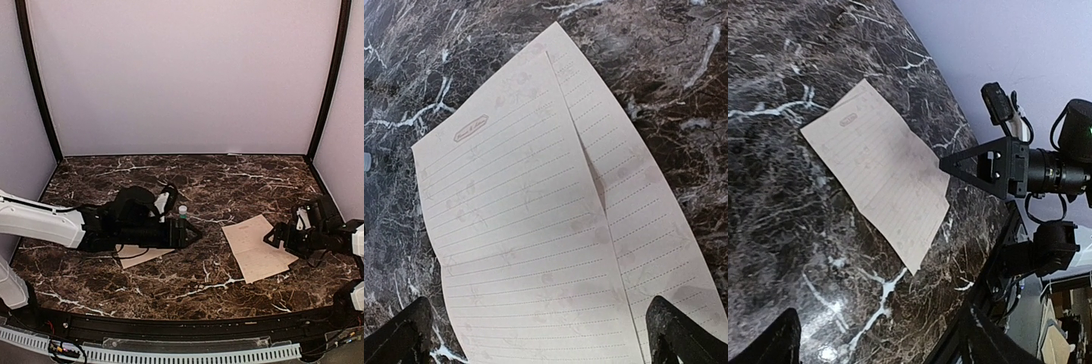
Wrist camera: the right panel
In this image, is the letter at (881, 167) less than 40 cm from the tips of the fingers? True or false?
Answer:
True.
